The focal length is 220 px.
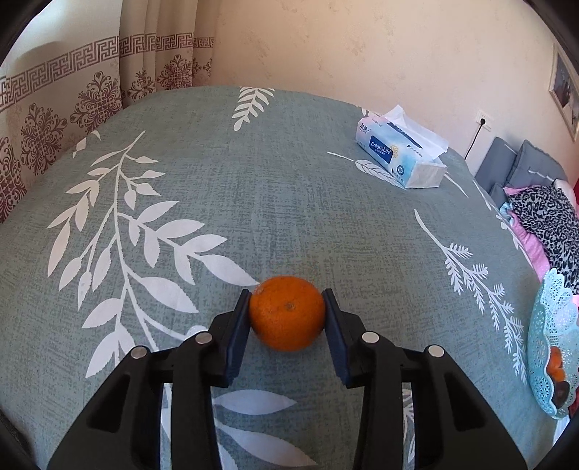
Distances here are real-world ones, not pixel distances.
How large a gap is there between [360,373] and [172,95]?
1.562 feet

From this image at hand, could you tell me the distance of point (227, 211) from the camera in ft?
0.582

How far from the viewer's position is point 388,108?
35.29 inches

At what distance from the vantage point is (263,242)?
0.165m

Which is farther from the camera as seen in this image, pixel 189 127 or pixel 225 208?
pixel 189 127

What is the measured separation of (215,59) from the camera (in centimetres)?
71.4

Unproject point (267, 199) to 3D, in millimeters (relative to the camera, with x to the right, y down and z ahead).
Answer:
(-19, -31, 194)

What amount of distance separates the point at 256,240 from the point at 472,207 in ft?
1.172

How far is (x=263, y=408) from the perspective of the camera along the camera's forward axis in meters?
0.092

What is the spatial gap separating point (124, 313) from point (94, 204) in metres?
0.117

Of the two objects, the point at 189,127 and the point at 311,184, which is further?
the point at 189,127

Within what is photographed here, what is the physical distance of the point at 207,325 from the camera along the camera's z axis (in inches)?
4.61

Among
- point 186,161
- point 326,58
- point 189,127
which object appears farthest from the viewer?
point 326,58

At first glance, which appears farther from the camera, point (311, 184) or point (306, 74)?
point (306, 74)

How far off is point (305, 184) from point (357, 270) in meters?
0.101

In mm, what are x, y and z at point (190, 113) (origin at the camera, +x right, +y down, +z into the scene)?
(-156, -193, 293)

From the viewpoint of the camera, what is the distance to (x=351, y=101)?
887 mm

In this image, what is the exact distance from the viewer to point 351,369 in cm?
6.7

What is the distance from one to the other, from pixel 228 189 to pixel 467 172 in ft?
1.651

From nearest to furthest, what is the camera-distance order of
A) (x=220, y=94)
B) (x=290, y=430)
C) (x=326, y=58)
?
1. (x=290, y=430)
2. (x=220, y=94)
3. (x=326, y=58)

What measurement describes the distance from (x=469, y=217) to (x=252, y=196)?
1.021ft

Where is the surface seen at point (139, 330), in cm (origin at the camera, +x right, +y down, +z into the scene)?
(-9.0, 5.8, 10.3)

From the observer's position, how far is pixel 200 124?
0.275 meters
